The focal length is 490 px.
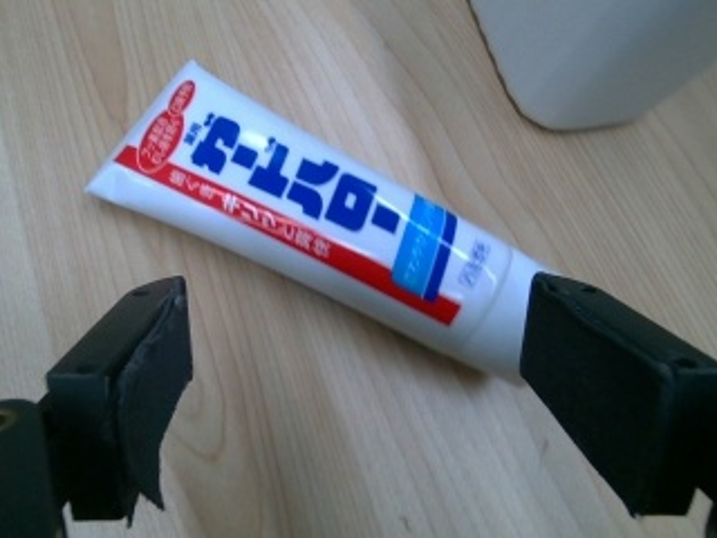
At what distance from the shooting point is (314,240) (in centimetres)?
14.2

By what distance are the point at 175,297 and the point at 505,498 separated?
0.132 meters

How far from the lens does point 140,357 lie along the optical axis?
6.8 centimetres

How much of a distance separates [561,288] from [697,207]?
0.561ft

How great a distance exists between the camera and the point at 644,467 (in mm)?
72

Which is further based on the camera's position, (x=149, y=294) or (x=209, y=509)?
(x=209, y=509)

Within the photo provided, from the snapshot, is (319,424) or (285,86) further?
(285,86)

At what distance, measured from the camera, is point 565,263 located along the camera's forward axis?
196 millimetres

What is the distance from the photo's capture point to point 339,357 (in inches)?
6.43

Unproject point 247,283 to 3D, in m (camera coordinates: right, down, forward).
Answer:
(-0.038, 0.005, 0.163)

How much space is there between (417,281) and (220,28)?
134 millimetres

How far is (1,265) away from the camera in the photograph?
0.476 ft

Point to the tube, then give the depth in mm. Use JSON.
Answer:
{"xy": [310, 223], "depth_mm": 142}

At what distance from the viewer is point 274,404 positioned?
15.4 cm

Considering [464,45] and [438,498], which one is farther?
[464,45]

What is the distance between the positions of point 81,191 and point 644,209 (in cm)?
22.0

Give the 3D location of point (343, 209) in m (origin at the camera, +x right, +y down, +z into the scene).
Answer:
(-0.005, -0.017, 0.143)

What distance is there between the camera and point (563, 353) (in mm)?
88
